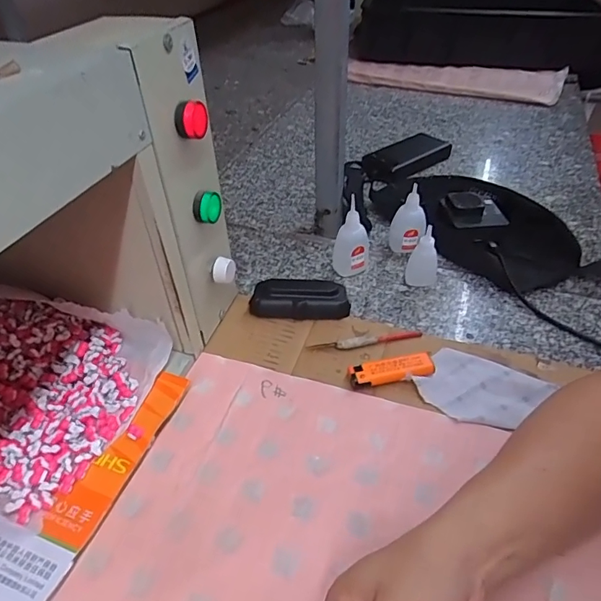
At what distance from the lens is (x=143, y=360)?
1.423 ft

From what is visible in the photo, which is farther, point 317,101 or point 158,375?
point 317,101

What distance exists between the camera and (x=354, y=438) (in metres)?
0.399

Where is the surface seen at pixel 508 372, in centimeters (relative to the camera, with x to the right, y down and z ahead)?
(19.3, 6.7, 43.6)

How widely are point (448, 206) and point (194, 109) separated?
371mm

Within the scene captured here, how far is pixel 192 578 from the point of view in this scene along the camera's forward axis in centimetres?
31.8

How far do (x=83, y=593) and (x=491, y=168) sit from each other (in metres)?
0.744

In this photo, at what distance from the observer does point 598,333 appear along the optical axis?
483mm

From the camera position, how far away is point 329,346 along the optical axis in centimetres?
47.4

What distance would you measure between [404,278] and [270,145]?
40.7 centimetres

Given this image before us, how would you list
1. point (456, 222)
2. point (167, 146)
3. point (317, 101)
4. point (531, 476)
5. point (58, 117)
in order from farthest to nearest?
point (456, 222), point (317, 101), point (167, 146), point (531, 476), point (58, 117)

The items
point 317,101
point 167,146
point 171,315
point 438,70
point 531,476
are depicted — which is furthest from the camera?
point 438,70

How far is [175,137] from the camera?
0.358 m

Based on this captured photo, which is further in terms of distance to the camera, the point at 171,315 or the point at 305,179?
the point at 305,179

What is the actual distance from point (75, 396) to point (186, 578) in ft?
0.578

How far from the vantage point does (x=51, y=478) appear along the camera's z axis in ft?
1.163

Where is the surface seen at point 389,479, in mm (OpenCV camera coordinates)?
(70, 142, 372)

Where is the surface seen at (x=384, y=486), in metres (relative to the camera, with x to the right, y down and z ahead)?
(0.066, 0.146, 0.369)

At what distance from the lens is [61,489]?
0.351 metres

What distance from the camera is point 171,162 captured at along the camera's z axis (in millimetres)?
363

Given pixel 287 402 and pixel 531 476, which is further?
pixel 287 402

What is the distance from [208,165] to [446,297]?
301 millimetres

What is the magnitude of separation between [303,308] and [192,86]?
0.239 meters
